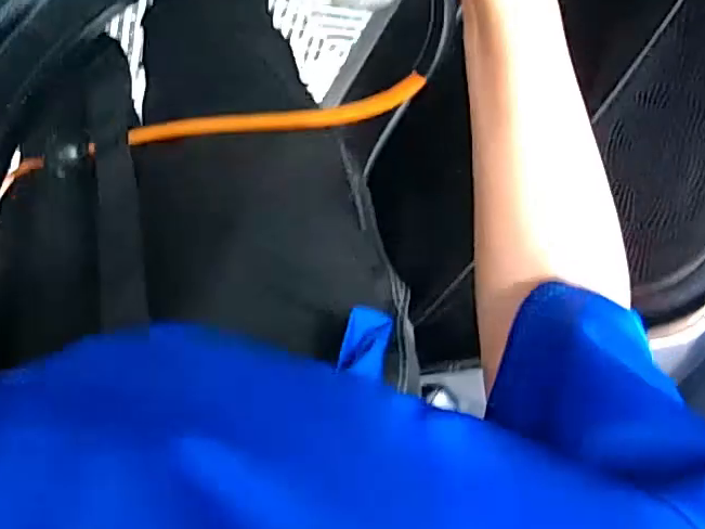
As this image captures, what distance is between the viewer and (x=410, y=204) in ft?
2.16

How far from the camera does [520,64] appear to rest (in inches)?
11.69

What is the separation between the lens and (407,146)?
0.65 meters

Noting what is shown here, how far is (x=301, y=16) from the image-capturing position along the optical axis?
1.19 metres

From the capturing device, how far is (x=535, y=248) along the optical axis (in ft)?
1.03

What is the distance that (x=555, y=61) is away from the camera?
30.5 centimetres

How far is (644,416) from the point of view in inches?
8.33
